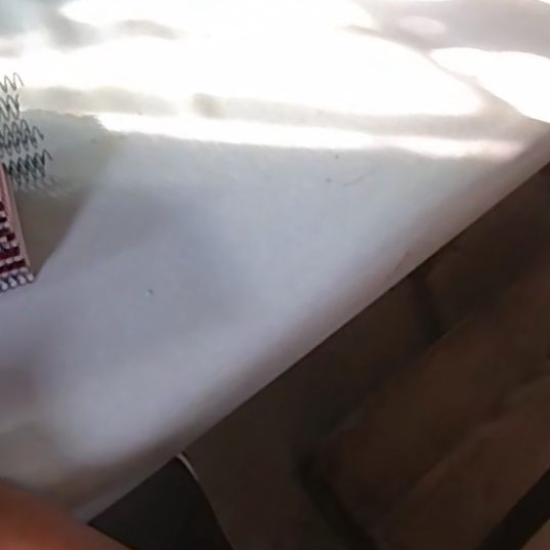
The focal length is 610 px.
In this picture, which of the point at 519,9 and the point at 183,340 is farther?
the point at 519,9

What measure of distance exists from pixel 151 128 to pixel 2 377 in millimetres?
230

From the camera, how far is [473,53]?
0.58 metres

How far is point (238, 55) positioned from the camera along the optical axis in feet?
1.80

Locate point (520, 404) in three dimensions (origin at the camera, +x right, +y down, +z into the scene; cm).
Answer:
(40.5, 20.3, 109.8)

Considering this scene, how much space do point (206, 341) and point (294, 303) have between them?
0.229ft

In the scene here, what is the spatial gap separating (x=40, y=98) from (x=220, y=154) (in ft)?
0.56

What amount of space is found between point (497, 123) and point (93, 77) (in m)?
0.37

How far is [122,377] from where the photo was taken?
41.2 cm

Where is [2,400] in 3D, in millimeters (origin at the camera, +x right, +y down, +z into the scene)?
(-173, 77, 394)

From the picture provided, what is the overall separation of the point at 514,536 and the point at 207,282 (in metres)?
0.80

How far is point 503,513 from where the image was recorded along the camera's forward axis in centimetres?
103.4

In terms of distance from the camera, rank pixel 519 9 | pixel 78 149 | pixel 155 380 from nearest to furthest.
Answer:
pixel 155 380 < pixel 78 149 < pixel 519 9

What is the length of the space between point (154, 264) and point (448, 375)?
79.7 cm

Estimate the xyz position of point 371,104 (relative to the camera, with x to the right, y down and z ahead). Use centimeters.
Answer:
(8.8, -15.9, 55.0)

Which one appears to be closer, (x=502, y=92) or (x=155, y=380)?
(x=155, y=380)

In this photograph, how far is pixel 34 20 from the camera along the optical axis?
1.823 feet

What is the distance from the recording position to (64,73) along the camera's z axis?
1.716 feet

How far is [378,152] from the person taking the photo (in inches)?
20.72

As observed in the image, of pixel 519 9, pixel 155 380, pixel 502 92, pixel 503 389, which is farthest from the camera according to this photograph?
pixel 503 389

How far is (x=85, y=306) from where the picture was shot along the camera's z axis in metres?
0.43

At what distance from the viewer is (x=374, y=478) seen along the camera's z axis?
104.9 centimetres

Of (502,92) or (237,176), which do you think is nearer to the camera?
(237,176)
